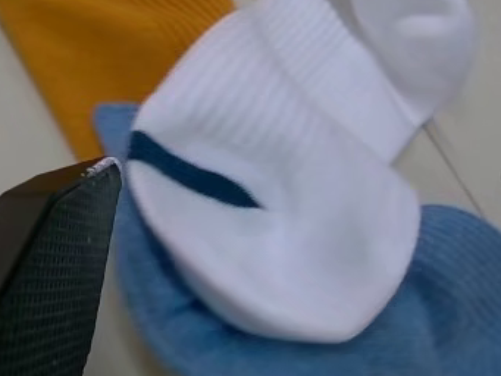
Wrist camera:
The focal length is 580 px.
the white sock near (303,266)_width	0.075 metres
the light blue sock near (463,342) z distance from camera	0.163 metres
measured depth of the white sock near (303,266)	0.139 metres
Euclidean distance the white sock near (303,266) to the light blue sock near (463,342)	0.060 metres
